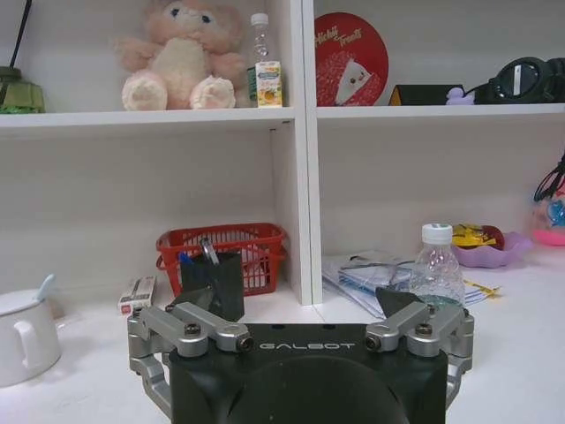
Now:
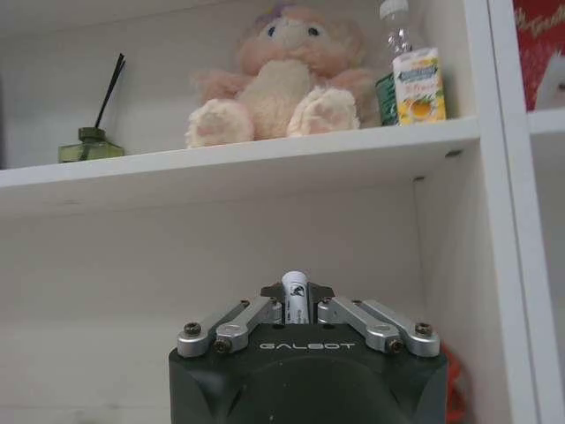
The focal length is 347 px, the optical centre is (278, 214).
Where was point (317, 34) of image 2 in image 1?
[208, 21]
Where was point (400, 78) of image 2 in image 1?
[259, 76]
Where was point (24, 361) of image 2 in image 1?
out of view
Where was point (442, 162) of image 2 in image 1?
[281, 125]
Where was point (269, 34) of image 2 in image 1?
[173, 15]
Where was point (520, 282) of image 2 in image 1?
[308, 190]
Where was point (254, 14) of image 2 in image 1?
out of view
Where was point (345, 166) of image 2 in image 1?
[227, 124]
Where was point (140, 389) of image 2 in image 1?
[76, 276]
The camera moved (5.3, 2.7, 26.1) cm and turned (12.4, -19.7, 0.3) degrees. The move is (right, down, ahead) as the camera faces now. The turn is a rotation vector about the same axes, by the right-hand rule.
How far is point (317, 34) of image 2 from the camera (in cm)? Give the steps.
In image 1: (208, 21)
Lens distortion: small
Corrected for the turn = (208, 21) rotated by (-12.4, 19.7, -0.3) degrees = (329, 112)
Shift in y = 112 - 34 = 78 px
Pixels from centre = 112 - 214 = -102 px
Depth = (focal length · move down - pixels from centre · move ahead) / shift = (347 · 2.7 - (-102) · 26.1) / 78 = (936.9 - (-2662.2)) / 78 = 3599.1 / 78 = 46.1 cm
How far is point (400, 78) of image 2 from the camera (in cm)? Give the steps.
In image 1: (259, 76)
Lens distortion: small
Corrected for the turn = (259, 76) rotated by (-12.4, 19.7, -0.3) degrees = (379, 154)
Shift in y = 154 - 78 = 76 px
Pixels from centre = 154 - 214 = -60 px
Depth = (focal length · move down - pixels from centre · move ahead) / shift = (347 · 2.7 - (-60) · 26.1) / 76 = (936.9 - (-1566)) / 76 = 2502.9 / 76 = 32.9 cm
